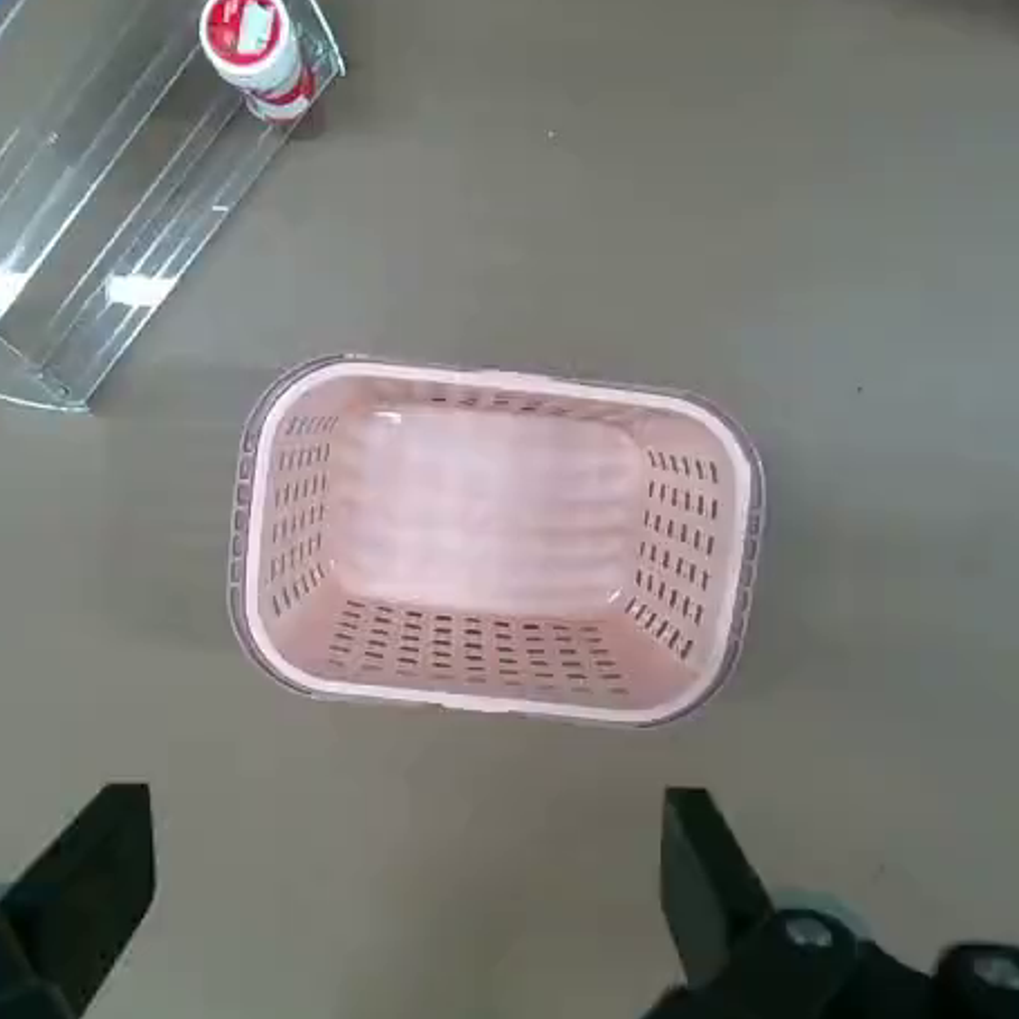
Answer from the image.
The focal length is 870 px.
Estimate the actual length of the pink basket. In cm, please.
29.6 centimetres
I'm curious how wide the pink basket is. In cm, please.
19.8 centimetres
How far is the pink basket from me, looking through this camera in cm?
66.7 centimetres
